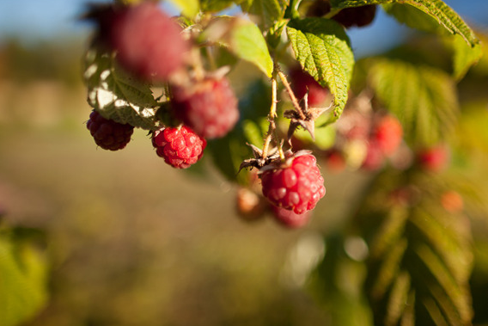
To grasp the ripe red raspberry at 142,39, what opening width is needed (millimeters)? The true width of the ripe red raspberry at 142,39 is 16 mm.
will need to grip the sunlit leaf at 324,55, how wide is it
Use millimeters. The sunlit leaf at 324,55 measures 17 mm across.
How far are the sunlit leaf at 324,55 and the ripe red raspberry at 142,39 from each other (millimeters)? Measured in 3D, the distance from the sunlit leaf at 324,55 to the ripe red raspberry at 142,39 is 57 mm.
